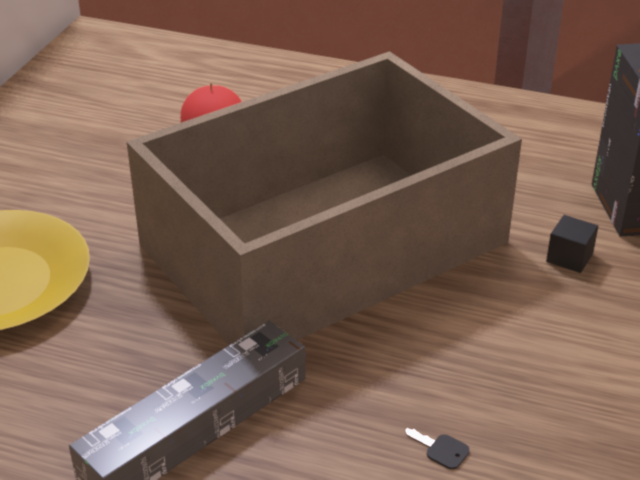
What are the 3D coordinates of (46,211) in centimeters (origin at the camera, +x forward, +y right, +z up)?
(113.5, -27.7, 2.9)

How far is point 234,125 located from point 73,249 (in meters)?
0.193

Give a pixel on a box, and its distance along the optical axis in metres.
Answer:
[192,409], 0.866 metres

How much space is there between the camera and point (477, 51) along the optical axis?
3.202m

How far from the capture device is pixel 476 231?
105.5 centimetres

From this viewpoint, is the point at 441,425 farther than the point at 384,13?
No

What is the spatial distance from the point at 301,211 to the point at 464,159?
20.4cm

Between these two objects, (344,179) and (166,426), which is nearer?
(166,426)

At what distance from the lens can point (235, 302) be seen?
93.2 cm

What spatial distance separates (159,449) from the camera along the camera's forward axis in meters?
0.846

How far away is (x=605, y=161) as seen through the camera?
1123mm

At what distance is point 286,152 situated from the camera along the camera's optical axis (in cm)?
112.6

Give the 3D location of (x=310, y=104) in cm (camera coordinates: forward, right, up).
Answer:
(111.1, -0.9, 13.5)

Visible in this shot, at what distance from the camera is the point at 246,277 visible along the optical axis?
2.969 ft

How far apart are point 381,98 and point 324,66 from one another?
0.732ft

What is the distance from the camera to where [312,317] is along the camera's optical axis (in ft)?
3.216

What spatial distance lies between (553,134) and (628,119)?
0.197m

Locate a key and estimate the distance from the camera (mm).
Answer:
(443,449), 882 mm
